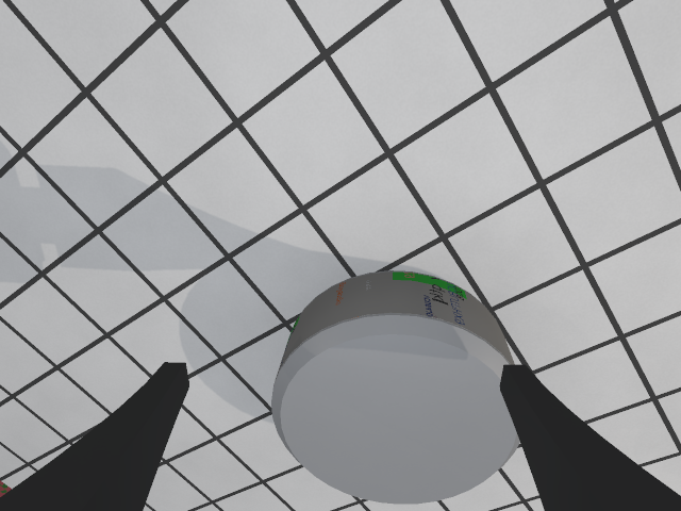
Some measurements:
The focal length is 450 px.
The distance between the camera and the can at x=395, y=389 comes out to 0.14 metres.
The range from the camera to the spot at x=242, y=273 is 0.17 metres.
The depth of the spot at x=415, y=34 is 0.13 metres.
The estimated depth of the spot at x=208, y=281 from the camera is 0.17 metres.
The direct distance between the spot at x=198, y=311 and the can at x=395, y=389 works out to 0.08 metres.
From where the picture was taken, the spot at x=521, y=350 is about 0.17 metres away.
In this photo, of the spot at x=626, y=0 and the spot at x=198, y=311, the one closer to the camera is the spot at x=626, y=0.
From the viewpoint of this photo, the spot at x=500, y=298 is 0.16 metres away.
